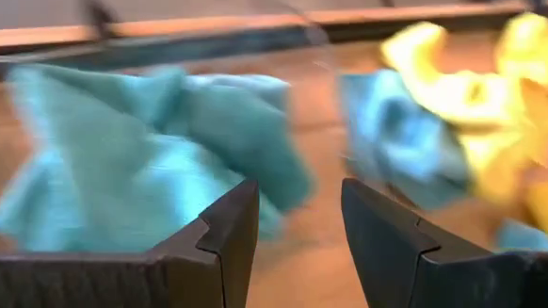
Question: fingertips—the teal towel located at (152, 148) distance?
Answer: About 4.8 inches straight-line.

